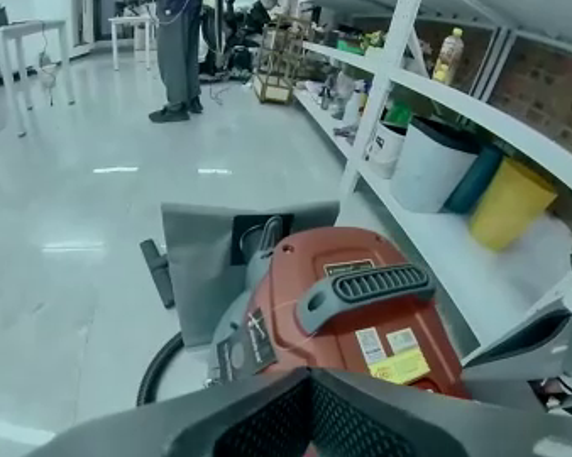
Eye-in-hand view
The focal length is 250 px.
Determine the additional camera distance of the spot at 457,46 over the spot at 396,290.
a) 777 mm
b) 458 mm
b) 458 mm
Distance of the spot at 269,237 from the lens?
a) 1215 mm
b) 601 mm
c) 297 mm
c) 297 mm
Which has more distance from the camera: the spot at 236,249 or the spot at 222,347?
a) the spot at 236,249
b) the spot at 222,347
a) the spot at 236,249
